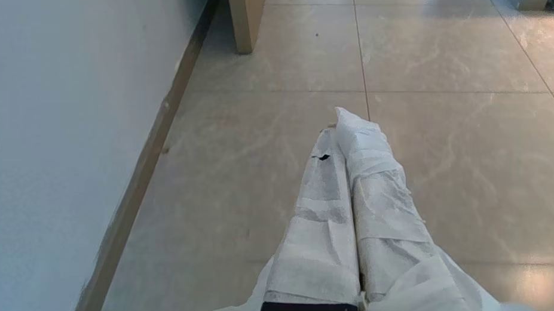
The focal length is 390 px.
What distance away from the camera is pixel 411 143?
108.1cm

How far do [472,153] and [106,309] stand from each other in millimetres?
976

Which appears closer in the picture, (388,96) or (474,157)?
(474,157)

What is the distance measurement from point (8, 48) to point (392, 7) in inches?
57.04

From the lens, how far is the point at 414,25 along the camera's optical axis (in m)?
1.525

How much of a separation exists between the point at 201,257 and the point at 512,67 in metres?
1.210

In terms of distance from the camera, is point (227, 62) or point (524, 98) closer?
point (524, 98)

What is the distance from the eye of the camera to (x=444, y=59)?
1.351 m

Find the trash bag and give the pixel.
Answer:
[452, 302]

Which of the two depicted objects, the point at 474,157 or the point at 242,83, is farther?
the point at 242,83

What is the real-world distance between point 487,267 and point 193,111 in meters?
0.923

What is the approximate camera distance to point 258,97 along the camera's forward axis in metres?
1.266

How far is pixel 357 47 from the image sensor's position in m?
1.438

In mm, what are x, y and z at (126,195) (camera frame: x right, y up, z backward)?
(-355, -96, -953)

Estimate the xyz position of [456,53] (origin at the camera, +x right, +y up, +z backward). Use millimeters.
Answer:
(663, 378, -1376)

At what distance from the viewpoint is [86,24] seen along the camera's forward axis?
800mm

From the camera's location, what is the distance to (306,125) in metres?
1.161

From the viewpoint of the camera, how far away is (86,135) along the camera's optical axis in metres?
0.800
